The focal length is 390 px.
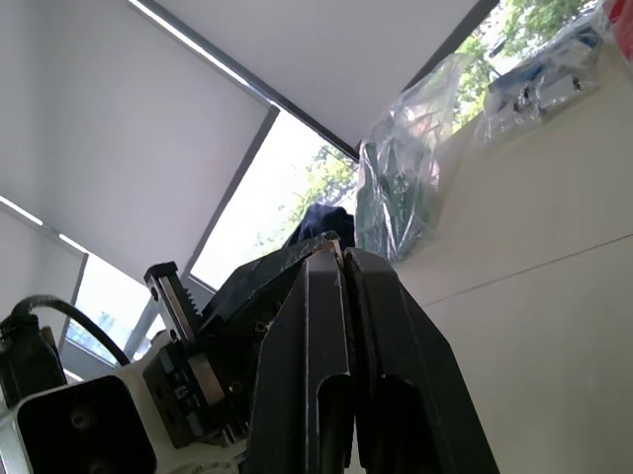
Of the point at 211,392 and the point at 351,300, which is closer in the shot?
the point at 351,300

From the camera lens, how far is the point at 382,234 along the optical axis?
1.790 ft

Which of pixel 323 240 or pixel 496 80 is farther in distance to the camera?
pixel 496 80

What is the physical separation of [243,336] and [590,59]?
1.492ft

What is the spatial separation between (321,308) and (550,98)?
46.5cm

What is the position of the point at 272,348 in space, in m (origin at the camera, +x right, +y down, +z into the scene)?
(-0.006, 0.018, 0.064)

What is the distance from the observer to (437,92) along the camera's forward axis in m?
0.584

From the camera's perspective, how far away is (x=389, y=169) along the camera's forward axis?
0.590 m

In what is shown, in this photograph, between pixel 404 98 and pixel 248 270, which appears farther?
pixel 404 98

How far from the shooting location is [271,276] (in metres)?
0.127

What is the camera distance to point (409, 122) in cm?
60.4

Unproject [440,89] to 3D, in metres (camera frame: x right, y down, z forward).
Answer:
(0.193, -0.221, 0.581)

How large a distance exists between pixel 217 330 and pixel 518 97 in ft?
1.500

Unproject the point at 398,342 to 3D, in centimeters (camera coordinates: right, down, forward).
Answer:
(1.4, 1.7, 6.4)

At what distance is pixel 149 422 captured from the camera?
0.142 meters

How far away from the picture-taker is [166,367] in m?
0.146

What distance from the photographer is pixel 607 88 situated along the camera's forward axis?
35.8cm

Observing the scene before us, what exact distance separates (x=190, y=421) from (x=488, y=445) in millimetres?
117

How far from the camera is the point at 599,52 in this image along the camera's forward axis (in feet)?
1.284

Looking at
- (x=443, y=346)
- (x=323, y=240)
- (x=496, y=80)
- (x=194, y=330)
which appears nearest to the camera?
(x=443, y=346)

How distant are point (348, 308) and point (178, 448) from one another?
11.1cm

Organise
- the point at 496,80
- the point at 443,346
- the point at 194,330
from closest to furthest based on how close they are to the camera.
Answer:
the point at 443,346 → the point at 194,330 → the point at 496,80
